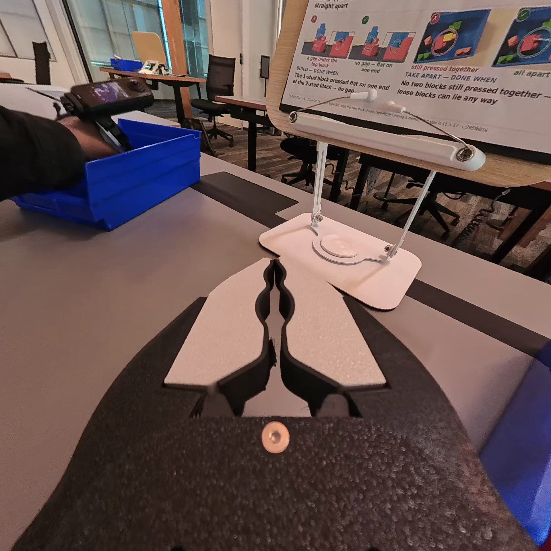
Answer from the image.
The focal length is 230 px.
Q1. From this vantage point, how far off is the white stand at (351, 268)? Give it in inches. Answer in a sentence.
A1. The white stand at (351, 268) sits 13.2 inches from the camera.

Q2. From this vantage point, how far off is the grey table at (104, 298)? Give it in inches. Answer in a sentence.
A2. The grey table at (104, 298) sits 10.2 inches from the camera.

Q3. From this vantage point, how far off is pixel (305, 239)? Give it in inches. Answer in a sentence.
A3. Pixel (305, 239) sits 15.1 inches from the camera.

